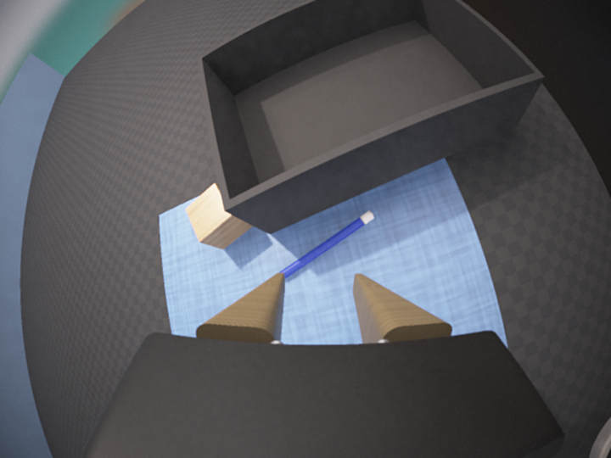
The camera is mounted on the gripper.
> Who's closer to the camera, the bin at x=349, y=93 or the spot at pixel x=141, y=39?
the bin at x=349, y=93
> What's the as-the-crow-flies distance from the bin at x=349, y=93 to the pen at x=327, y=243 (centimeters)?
roughly 16.2 cm
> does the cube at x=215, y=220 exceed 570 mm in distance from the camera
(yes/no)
no
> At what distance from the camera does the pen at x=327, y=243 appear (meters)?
roughly 0.233 m
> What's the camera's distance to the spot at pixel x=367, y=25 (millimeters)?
roughly 268 mm
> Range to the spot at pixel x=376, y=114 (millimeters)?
roughly 253 mm
